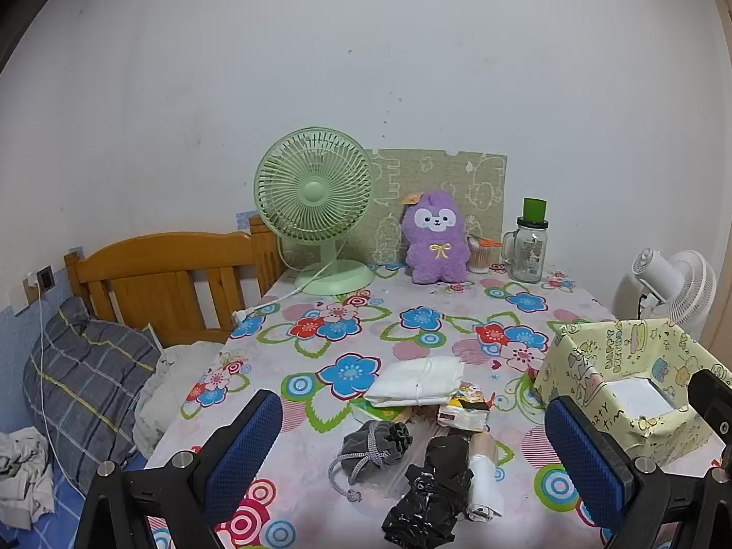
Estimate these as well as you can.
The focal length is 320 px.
Does dragging the yellow paper-covered box located at x=635, y=390 rightward take it away from the middle of the image?

yes

Which would be more likely to stick out past the edges of a small coaster if placed on it, the purple plush toy or the folded white cloth located at x=416, y=380?

the purple plush toy

For the green lid to come late in a sideways sweep across the picture, which side should the sweep start on, left or right?

left

